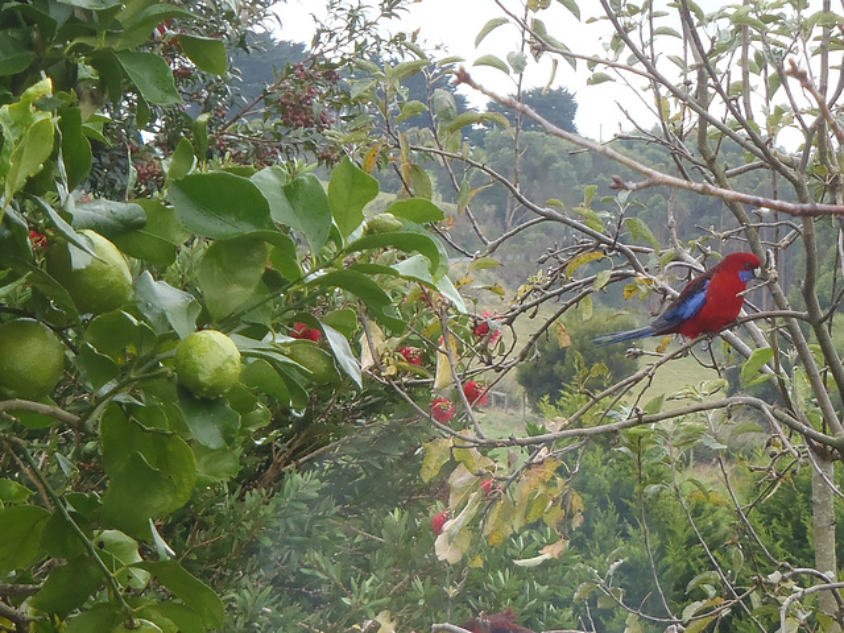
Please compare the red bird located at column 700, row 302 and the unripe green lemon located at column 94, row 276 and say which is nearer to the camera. the unripe green lemon
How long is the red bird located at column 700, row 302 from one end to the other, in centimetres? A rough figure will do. 28 centimetres
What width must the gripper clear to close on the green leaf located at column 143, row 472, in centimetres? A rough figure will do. 7 centimetres
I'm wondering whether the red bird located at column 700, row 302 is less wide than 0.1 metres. yes
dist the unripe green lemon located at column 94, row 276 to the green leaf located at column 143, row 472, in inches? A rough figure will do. 6 inches
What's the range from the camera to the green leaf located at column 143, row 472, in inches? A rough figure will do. 37 inches
